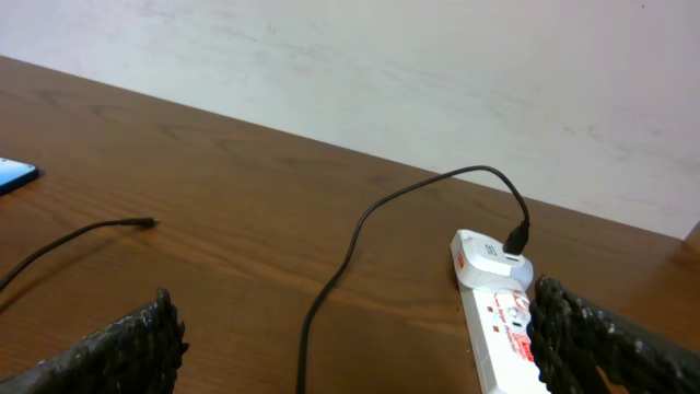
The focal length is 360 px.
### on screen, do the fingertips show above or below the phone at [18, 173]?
below

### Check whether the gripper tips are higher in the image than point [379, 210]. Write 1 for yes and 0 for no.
0

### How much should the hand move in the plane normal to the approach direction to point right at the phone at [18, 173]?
13.2 inches to the left / 2.2 inches down

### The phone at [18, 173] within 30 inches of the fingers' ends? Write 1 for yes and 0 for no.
1

